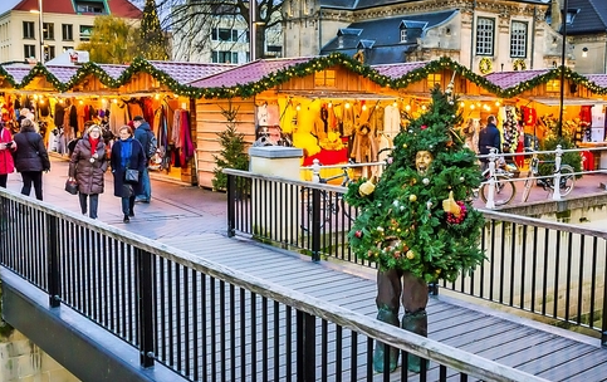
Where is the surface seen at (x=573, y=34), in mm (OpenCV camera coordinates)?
(17375, -10050, 42432)

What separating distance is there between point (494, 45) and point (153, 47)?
21050 mm

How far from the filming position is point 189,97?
15079mm

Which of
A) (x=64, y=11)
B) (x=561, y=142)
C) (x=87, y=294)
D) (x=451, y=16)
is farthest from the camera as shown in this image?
(x=64, y=11)

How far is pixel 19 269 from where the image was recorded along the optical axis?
751 cm

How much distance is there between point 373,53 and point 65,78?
23.7 m

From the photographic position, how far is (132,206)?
11.9 m

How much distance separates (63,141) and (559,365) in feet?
67.6

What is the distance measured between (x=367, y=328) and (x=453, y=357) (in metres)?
0.47

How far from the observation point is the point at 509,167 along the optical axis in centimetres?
1380

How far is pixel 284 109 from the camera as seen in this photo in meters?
15.2

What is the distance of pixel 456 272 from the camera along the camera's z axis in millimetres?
4760

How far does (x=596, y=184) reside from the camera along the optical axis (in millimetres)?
16703

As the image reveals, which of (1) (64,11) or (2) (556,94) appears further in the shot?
(1) (64,11)

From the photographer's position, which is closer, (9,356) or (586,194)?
(9,356)

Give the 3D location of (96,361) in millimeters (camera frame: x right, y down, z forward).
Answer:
(-1631, 1339, 5553)

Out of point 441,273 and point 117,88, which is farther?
point 117,88

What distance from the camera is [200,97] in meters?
14.5

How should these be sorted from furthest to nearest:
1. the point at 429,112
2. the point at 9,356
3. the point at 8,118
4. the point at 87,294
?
the point at 8,118
the point at 9,356
the point at 87,294
the point at 429,112

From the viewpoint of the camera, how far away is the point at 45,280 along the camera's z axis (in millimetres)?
6816

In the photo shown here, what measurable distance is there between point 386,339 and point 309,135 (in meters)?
13.2

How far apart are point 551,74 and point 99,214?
12.8m

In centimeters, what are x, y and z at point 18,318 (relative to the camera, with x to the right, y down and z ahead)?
(-291, 130, 723)
